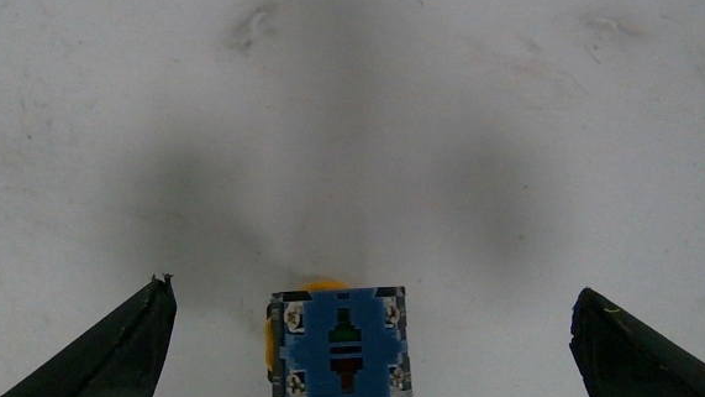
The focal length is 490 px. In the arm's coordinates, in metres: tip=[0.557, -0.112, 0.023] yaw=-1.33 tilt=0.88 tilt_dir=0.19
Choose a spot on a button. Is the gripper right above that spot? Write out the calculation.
Button: at (345, 353)
Going straight down, the gripper lands at: (350, 297)
Offset right in the image ≈ -0.001 m
Offset up in the image ≈ -0.013 m
Image right, in the arm's axes = (cos(yaw), sin(yaw)) = (cos(-1.33), sin(-1.33)) = (0.238, -0.971)
Image up, in the arm's axes = (-sin(yaw), cos(yaw)) = (0.971, 0.238)
Move = offset right × image right + offset up × image up = -0.001 × (0.238, -0.971) + (-0.013) × (0.971, 0.238) = (-0.013, -0.002) m
Target = tip + move = (0.557, -0.112) + (-0.013, -0.002) = (0.544, -0.114) m
Length of the move = √((-0.013)² + (-0.002)²) = 0.013 m
Lined up (within 0.02 m)? 0.013 < 0.02, so yes
